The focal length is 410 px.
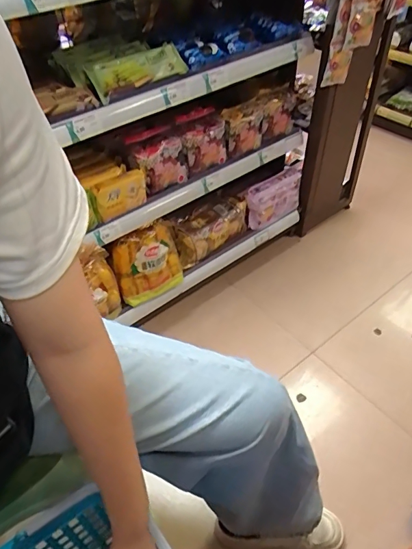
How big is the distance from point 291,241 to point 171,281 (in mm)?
559

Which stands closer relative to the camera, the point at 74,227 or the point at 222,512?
the point at 74,227

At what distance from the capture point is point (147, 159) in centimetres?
98.5

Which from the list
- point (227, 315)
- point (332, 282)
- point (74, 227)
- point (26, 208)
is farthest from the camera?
point (332, 282)

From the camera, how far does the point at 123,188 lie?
3.208 ft

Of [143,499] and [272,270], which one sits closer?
[143,499]

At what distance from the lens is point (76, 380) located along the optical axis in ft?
1.207

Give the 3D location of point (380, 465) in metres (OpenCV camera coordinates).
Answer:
(0.433, 0.476, 1.021)

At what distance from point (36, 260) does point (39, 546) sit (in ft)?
1.426

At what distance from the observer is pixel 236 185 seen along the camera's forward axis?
133.2cm

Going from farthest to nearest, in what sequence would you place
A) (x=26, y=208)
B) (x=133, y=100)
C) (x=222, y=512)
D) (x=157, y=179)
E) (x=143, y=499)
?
1. (x=157, y=179)
2. (x=133, y=100)
3. (x=222, y=512)
4. (x=143, y=499)
5. (x=26, y=208)

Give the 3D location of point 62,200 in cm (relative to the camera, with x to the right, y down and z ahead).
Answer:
(-11.1, -5.7, 31.7)

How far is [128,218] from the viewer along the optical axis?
3.195 ft

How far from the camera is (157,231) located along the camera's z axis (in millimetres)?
1074

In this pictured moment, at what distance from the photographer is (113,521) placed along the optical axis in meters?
0.420

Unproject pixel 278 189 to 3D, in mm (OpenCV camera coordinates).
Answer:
(232, -270, 1309)

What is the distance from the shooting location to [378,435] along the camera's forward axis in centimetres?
103.4

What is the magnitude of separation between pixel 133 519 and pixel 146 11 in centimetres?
112.1

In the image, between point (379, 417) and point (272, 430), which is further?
point (379, 417)

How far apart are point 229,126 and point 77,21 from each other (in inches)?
19.03

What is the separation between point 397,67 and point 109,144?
4.826 ft

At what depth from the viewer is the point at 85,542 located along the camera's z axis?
58.6cm

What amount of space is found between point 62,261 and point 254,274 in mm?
1624
